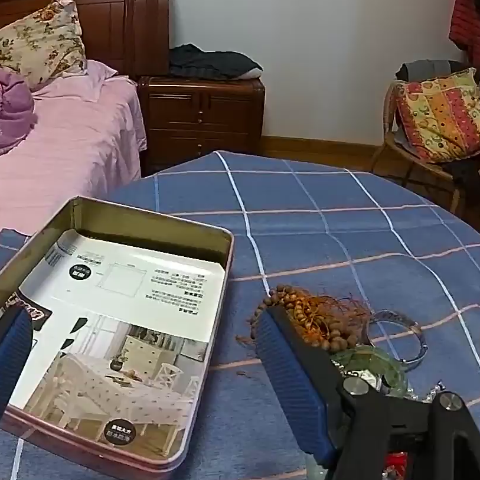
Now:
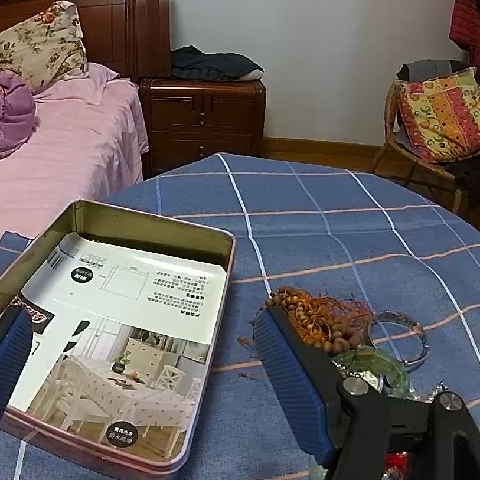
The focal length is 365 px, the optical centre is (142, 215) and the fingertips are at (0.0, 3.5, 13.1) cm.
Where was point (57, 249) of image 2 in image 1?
[55, 246]
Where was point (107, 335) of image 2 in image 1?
[104, 333]
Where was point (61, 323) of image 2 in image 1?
[58, 321]
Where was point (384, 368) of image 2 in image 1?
[382, 367]
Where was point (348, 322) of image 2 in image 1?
[345, 321]
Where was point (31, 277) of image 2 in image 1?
[29, 274]
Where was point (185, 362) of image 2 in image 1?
[183, 360]
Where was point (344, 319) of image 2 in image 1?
[342, 318]
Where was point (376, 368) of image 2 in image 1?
[374, 367]
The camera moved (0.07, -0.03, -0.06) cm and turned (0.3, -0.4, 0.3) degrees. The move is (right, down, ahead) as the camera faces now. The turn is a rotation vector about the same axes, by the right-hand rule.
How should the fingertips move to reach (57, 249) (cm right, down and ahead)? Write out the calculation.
In image 1: (55, 246)
Lens distortion: small
Corrected for the turn = (55, 246) rotated by (-0.3, 0.4, -0.3) degrees = (58, 248)
Parallax in x = 58 - 57 = 1 px, too small to triangulate
Estimated depth ~ 32.0 cm
Right of the camera ~ -7.6 cm
Down from the camera ~ 3.1 cm
Offset = (right, down, depth) - fingertips = (-7.6, 3.1, 32.0) - (0.0, 3.5, 13.1) = (-7.6, -0.4, 18.9) cm
If I closed now, would that point be between the fingertips? no
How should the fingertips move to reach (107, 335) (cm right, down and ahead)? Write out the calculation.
In image 1: (104, 333)
Lens distortion: small
Corrected for the turn = (104, 333) rotated by (-0.3, 0.4, -0.3) degrees = (107, 335)
Parallax in x = 107 - 107 = 0 px, too small to triangulate
Estimated depth ~ 25.8 cm
Right of the camera ~ -2.6 cm
Down from the camera ~ 8.9 cm
Offset = (right, down, depth) - fingertips = (-2.6, 8.9, 25.8) - (0.0, 3.5, 13.1) = (-2.6, 5.4, 12.7) cm
If I closed now, would that point be between the fingertips? no
